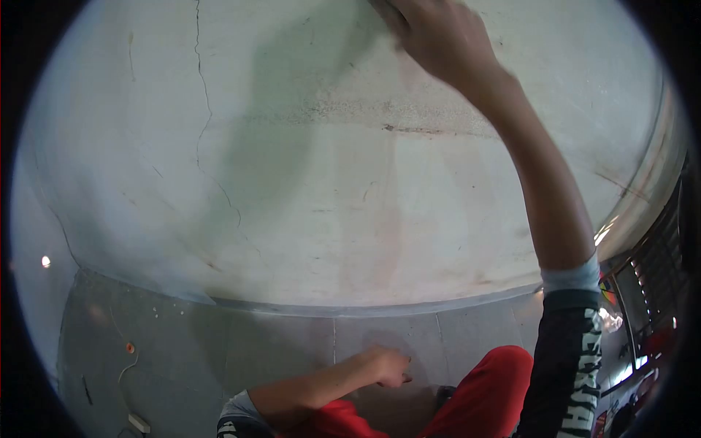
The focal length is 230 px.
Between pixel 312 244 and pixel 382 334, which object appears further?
pixel 382 334

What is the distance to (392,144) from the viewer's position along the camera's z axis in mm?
302

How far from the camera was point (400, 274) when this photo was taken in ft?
1.855

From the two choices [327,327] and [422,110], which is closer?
[422,110]

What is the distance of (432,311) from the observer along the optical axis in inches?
31.23

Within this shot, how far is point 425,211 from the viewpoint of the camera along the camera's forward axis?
407 mm

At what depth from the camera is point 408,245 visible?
478mm

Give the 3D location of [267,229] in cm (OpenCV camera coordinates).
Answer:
(-17.3, 1.7, 42.6)

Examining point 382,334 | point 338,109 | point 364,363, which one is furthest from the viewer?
point 382,334

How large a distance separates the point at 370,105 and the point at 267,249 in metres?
0.370

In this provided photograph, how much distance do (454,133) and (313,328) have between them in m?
0.746

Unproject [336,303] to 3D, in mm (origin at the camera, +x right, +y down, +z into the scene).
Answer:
(-56, 267, 699)

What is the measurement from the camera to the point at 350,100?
0.254 meters

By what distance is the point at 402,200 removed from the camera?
0.380 meters

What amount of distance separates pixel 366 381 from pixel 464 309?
687 mm

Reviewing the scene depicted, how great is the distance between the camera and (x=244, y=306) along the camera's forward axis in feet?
2.433

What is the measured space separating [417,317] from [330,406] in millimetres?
550

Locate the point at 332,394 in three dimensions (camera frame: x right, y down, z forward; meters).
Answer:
(-0.032, 0.260, 0.261)

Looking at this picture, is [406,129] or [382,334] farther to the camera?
[382,334]

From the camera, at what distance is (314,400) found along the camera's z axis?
25.2 centimetres

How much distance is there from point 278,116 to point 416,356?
819 mm

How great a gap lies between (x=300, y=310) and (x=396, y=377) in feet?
1.669

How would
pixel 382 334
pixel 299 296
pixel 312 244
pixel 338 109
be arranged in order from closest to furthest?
pixel 338 109 → pixel 312 244 → pixel 299 296 → pixel 382 334
